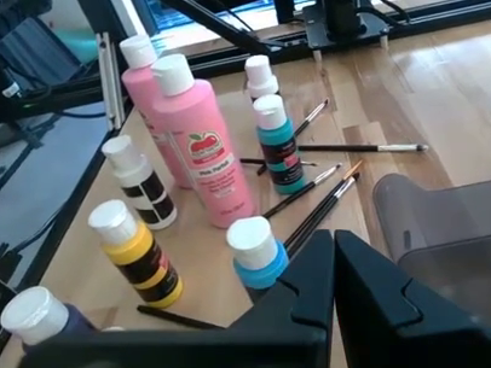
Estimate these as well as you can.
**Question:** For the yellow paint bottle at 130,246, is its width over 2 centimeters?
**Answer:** yep

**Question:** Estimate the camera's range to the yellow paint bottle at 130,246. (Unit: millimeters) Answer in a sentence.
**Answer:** From the viewpoint of this photo, the yellow paint bottle at 130,246 is 281 millimeters away.

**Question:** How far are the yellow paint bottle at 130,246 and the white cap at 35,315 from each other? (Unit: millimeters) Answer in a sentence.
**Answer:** The Euclidean distance from the yellow paint bottle at 130,246 to the white cap at 35,315 measures 73 millimeters.

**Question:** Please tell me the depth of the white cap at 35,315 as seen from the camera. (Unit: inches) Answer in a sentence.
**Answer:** The camera sees the white cap at 35,315 at a depth of 8.6 inches.

